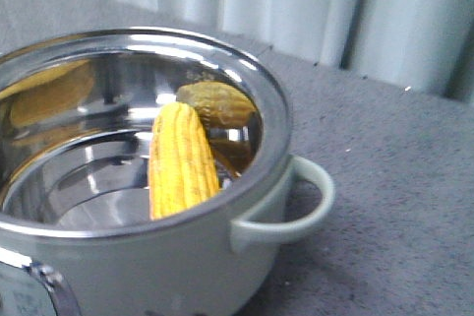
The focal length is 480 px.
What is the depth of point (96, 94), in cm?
40.7
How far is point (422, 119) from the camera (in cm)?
53.4
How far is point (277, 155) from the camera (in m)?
0.28
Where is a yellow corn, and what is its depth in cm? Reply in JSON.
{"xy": [183, 173], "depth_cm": 32.0}
